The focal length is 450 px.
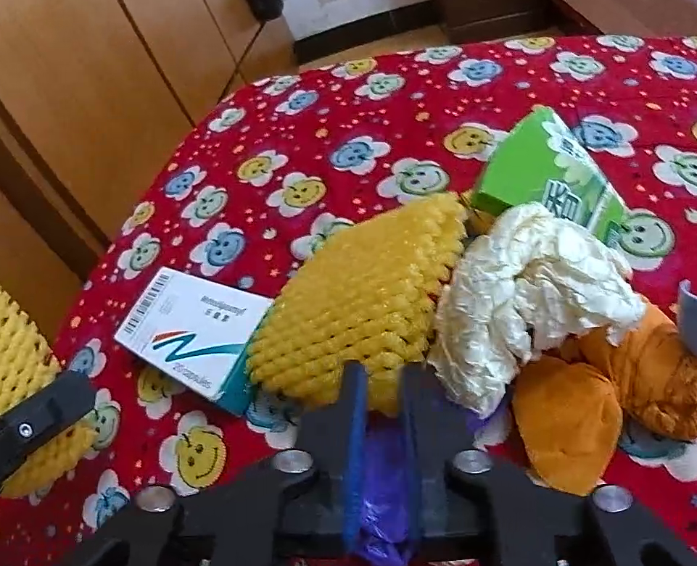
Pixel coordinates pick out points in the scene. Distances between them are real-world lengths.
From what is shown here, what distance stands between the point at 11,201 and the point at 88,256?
0.476 feet

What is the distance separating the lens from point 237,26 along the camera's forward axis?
120.0cm

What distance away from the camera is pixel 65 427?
0.465 feet

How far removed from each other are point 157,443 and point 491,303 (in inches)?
6.31

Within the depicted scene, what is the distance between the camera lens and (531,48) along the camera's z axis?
0.283m

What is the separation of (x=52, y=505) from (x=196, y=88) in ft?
3.086

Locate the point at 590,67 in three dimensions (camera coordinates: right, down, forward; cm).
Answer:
(16.3, -14.7, 24.7)

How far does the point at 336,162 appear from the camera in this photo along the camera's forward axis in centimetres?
26.9

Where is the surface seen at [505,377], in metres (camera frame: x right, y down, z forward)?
(0.043, 0.027, 0.117)

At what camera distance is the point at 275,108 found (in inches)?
14.03

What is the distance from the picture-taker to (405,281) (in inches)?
5.23

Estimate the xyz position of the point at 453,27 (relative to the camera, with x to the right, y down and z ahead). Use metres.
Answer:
(0.380, -0.958, 1.452)

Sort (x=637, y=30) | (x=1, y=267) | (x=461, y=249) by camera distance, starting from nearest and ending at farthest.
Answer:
1. (x=461, y=249)
2. (x=1, y=267)
3. (x=637, y=30)

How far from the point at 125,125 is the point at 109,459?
639 millimetres

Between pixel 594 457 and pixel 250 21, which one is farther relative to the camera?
pixel 250 21

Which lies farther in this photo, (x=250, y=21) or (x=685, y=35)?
(x=250, y=21)

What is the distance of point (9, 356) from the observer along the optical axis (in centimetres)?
13.9

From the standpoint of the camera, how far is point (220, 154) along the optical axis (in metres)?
0.336

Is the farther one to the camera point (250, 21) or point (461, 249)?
point (250, 21)

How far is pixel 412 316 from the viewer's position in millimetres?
130

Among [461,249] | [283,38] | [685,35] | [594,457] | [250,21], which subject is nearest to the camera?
[594,457]

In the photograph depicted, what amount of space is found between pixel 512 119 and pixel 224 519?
0.816 feet

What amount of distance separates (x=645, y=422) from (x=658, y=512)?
0.098ft
